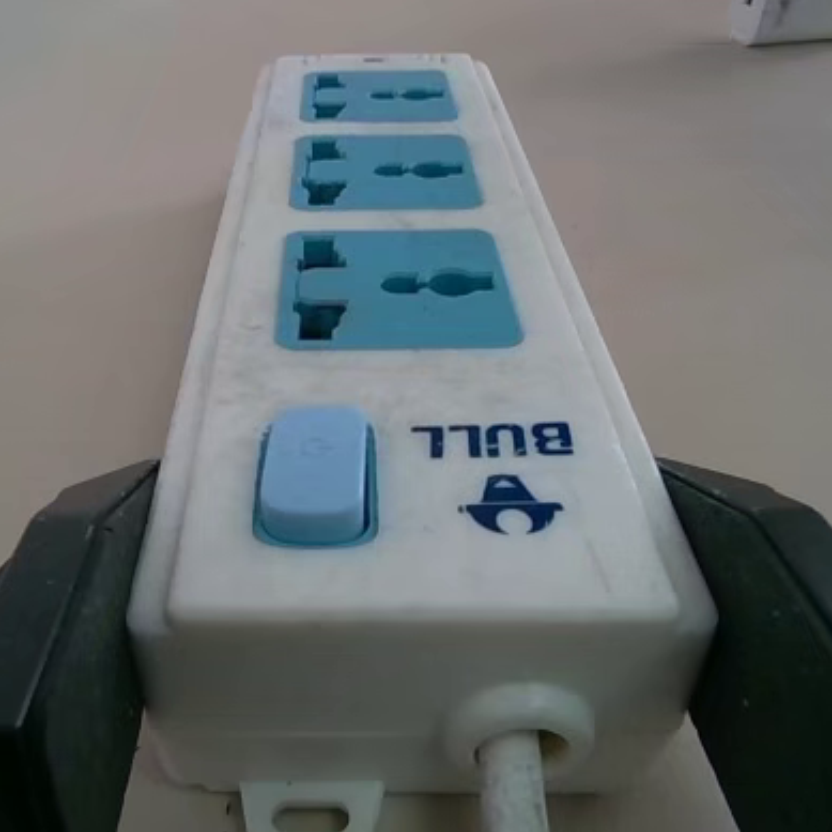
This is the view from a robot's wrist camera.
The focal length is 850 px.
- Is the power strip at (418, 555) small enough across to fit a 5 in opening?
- yep
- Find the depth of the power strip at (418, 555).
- Somewhere near 0.08 m.
